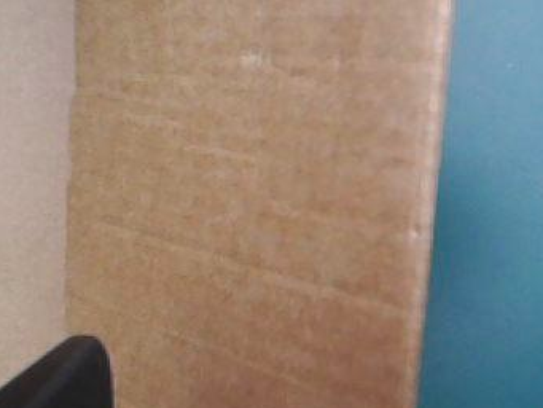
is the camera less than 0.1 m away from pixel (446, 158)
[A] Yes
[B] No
[B]
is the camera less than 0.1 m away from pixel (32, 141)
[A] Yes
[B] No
[B]
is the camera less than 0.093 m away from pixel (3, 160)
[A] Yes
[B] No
[B]
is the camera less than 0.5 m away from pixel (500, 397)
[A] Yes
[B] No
[A]
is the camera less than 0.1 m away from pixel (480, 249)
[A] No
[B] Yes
[A]
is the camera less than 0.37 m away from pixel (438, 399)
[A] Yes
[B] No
[A]
